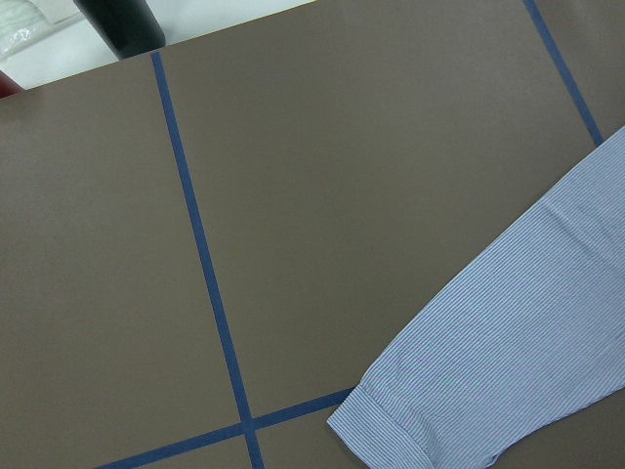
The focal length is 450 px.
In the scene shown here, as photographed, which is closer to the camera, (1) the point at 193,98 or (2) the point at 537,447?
(2) the point at 537,447

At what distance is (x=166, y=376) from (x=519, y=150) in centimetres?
40.0

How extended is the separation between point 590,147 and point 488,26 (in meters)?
0.163

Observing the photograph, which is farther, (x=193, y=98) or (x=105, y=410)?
(x=193, y=98)

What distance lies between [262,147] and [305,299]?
16.1 centimetres

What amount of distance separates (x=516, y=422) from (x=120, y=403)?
351mm

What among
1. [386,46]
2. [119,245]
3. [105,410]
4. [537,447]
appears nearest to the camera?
[537,447]

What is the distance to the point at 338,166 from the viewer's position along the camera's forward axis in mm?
454

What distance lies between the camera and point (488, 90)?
1.518ft

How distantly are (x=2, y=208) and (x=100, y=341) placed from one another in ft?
0.586

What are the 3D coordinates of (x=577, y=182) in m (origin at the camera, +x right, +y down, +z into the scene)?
(0.253, -0.053, 0.433)

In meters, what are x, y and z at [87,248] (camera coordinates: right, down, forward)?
(-0.224, 0.011, 0.450)

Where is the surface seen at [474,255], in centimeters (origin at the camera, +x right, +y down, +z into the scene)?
(15.1, 1.7, 42.6)

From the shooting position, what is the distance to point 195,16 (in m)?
0.603

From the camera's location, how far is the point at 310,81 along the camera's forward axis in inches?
18.79

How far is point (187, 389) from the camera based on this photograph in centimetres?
41.4

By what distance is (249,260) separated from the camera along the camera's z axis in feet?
1.437

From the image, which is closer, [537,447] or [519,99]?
[537,447]

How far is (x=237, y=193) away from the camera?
0.454 m

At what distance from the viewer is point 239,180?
0.457 m

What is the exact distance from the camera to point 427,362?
405 mm

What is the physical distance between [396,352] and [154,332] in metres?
0.225

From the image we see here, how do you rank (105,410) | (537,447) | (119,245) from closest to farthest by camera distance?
(537,447) < (105,410) < (119,245)
